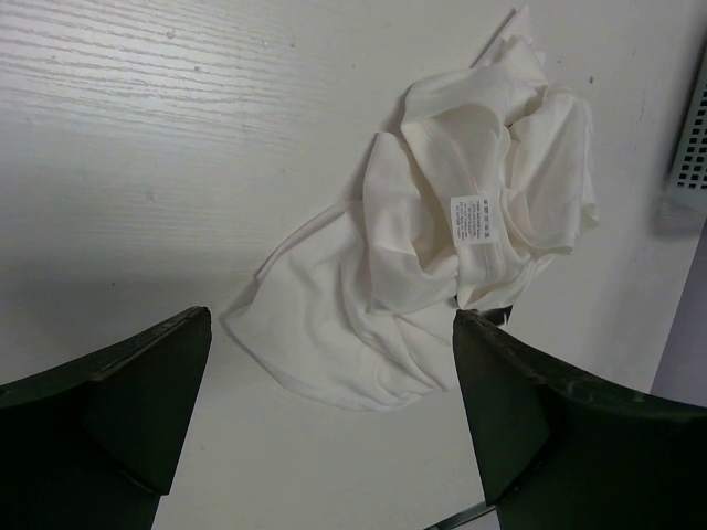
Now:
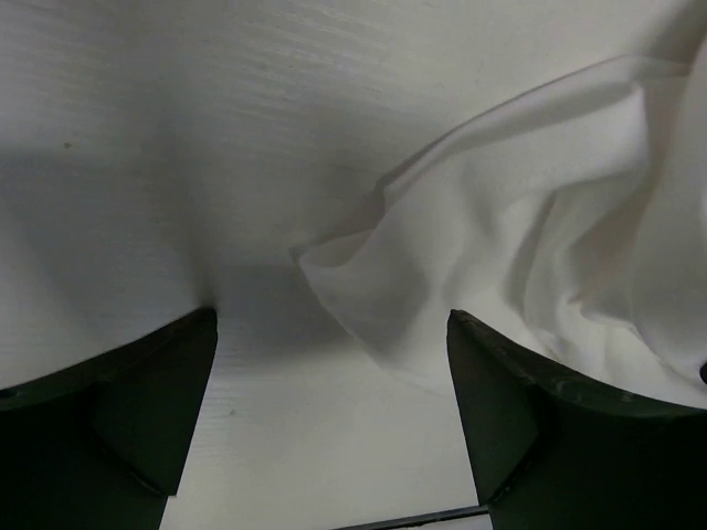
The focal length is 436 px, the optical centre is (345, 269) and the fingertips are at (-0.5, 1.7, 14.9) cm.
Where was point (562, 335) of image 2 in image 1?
[370, 329]
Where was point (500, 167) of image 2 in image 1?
[303, 254]
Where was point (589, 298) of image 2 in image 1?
[371, 304]
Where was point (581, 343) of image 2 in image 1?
[382, 332]
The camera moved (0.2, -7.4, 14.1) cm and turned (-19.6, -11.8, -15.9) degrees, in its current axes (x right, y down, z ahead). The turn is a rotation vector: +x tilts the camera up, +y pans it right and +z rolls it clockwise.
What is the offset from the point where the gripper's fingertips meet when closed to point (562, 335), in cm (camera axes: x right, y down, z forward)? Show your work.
Same point in image 1: (370, 329)
Lens distortion: small
Without the rotation = (370, 329) rotated by (19.6, 11.8, 15.9) degrees = (466, 197)
Parallax in y = 197 - 335 = -138 px
Pixels from centre = 197 - 269 = -72 px
Depth = (focal length * move down - pixels from centre * move ahead) / parallax = (436 * (-7.4) - (-72) * 14.1) / (-138) = (-3226.4 - (-1015.2)) / (-138) = -2211.2 / (-138) = 16.0 cm
Right of the camera = (x - centre x) * depth / focal length = (562 - 345) * 16.0 / 436 = 8.0 cm
Down from the camera = (y - centre y) * depth / focal length = (335 - 269) * 16.0 / 436 = 2.4 cm
Offset = (right, down, depth) - fingertips = (8.0, 2.4, 16.0) - (-0.5, 1.7, 14.9) = (8.5, 0.7, 1.1) cm
Would the fingertips close on that exact spot? no
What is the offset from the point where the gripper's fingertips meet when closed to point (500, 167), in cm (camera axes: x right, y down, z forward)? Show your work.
Same point in image 1: (303, 254)
Lens distortion: small
Without the rotation = (303, 254) rotated by (19.6, 11.8, 15.9) degrees = (421, 99)
Parallax in x = 421 - 500 = -79 px
Pixels from centre = 421 - 345 = 76 px
Depth = (focal length * move right - pixels from centre * move ahead) / parallax = (436 * 0.2 - 76 * 14.1) / (-79) = (87.2 - 1071.6) / (-79) = -984.4 / (-79) = 12.5 cm
Right of the camera = (x - centre x) * depth / focal length = (500 - 345) * 12.5 / 436 = 4.4 cm
Down from the camera = (y - centre y) * depth / focal length = (167 - 269) * 12.5 / 436 = -2.9 cm
Offset = (right, down, depth) - fingertips = (4.4, -2.9, 12.5) - (-0.5, 1.7, 14.9) = (4.9, -4.6, -2.4) cm
Would the fingertips close on that exact spot? no
